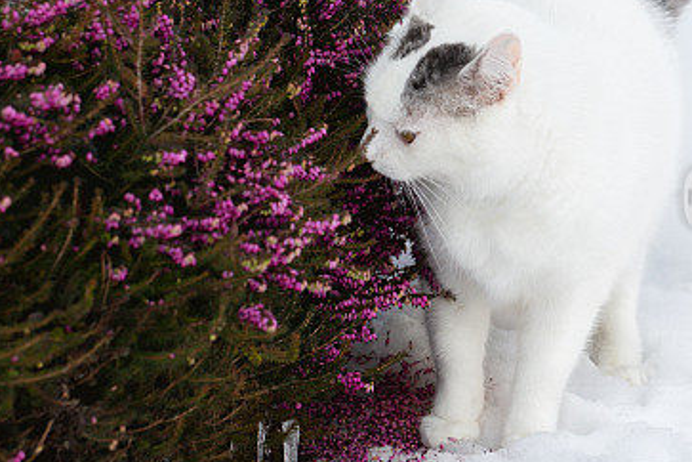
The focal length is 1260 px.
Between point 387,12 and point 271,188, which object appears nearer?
point 271,188

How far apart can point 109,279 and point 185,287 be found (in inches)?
6.0

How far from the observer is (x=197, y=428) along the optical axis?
2481mm

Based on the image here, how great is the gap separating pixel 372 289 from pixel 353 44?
1.83 ft

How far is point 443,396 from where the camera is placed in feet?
10.3

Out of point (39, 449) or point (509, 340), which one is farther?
point (509, 340)

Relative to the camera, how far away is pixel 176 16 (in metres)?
2.60

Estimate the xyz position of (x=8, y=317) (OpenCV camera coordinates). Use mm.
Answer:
(-547, 140, 2052)

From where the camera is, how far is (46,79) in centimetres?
223

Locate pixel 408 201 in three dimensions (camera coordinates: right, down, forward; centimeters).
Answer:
(15, -7, 300)

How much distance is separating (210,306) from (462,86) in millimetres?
670

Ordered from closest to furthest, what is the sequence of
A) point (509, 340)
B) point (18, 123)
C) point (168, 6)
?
1. point (18, 123)
2. point (168, 6)
3. point (509, 340)

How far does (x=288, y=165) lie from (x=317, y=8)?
1.97 feet

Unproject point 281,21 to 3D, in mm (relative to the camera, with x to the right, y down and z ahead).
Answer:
(-145, -468, 2820)

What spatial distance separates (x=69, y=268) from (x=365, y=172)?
3.13 feet

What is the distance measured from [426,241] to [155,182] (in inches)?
34.6

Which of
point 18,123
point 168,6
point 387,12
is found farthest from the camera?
point 387,12

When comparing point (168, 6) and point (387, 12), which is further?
point (387, 12)

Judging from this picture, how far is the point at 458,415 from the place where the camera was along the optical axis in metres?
3.12

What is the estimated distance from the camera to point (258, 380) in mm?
2712

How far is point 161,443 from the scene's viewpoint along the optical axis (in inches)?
93.4

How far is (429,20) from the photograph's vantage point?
2.73 metres

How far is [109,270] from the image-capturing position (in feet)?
7.01
